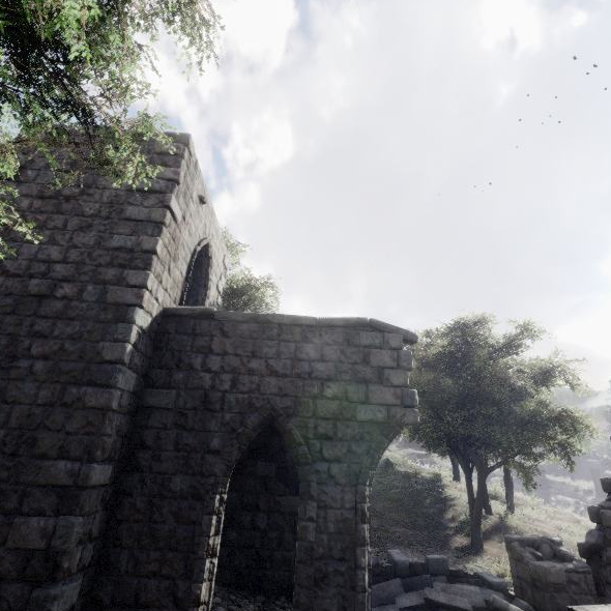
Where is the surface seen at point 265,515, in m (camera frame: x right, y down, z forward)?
(-1.06, 5.61, 8.81)

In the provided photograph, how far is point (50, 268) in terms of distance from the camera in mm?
7104

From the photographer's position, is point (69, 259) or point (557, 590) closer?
point (69, 259)

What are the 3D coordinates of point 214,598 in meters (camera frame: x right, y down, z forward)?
(-2.01, 6.50, 7.32)

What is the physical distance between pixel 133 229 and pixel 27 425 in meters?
4.30

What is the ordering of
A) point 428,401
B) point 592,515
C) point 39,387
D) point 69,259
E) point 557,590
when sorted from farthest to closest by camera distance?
point 428,401, point 592,515, point 557,590, point 69,259, point 39,387

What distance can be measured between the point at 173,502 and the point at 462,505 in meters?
18.5

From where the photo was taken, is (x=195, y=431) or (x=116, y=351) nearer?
(x=116, y=351)

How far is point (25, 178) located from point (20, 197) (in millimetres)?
575

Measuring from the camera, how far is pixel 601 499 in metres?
43.9

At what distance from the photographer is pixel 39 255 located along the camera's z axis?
7.23 meters

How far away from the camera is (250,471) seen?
30.2 feet

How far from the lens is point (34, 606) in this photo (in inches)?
188

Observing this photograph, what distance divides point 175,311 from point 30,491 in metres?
4.08

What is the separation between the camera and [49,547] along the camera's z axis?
5124 millimetres

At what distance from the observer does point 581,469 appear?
6709 centimetres

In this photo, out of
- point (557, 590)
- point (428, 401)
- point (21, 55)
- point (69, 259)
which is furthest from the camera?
point (428, 401)

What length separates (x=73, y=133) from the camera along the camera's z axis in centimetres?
875

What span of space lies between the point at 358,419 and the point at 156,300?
523 cm

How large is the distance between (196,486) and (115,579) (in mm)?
1899

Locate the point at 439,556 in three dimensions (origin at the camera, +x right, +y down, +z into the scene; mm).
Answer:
(3515, 6580, 8558)

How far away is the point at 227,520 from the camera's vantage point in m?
8.70

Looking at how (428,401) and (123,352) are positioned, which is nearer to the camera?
(123,352)
